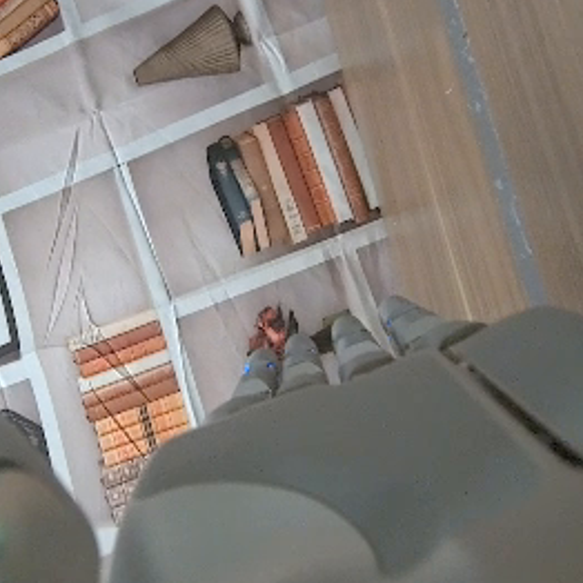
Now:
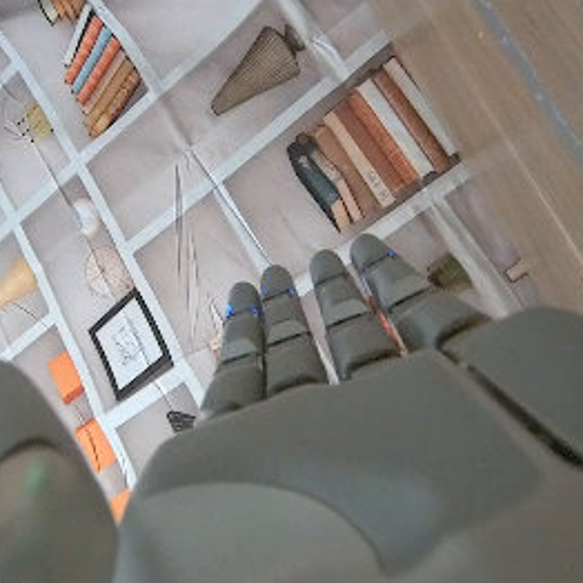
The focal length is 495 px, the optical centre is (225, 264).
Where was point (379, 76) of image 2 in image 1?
[321, 102]
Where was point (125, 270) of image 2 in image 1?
out of view
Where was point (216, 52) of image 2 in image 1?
[153, 14]
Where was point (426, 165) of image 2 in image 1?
[346, 211]
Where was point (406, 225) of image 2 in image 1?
[312, 269]
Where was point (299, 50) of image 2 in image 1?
[245, 44]
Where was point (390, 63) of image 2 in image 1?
[335, 92]
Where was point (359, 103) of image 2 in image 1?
[294, 123]
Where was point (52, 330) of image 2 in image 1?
out of view
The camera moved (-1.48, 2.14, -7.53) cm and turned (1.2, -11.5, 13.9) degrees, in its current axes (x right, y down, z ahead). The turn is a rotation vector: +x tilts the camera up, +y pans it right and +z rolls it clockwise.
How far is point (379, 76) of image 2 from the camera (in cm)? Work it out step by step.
In image 1: (321, 102)
Lens distortion: small, but non-square pixels can throw off triangulation
Estimated depth ≈ 58.2 cm
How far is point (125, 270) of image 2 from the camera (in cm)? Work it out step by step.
In image 1: out of view, so can't triangulate
Estimated depth ≈ 68.9 cm
